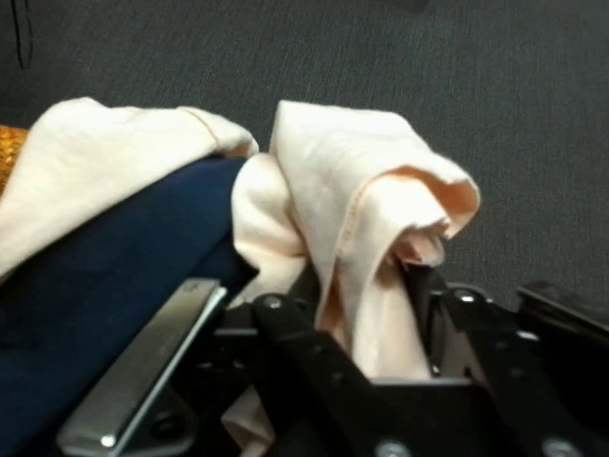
What distance separates pixel (503, 210) from the camera? Report lengths in millimeters.
Answer: 1085 mm.
What's the range from the camera to pixel (535, 384)? Report lengths in millimeters.
Answer: 86 mm.
Give the 3D distance separating pixel (535, 384) and pixel (421, 117). Report lengths in millimeters.
Answer: 1117 mm.
How far away does pixel (421, 117) sit from the point where this was shot? Report lengths in millimeters.
Answer: 1136 mm.
How much distance separates the camera from pixel (171, 65)? Report lengths in millimeters.
Answer: 1068 mm.
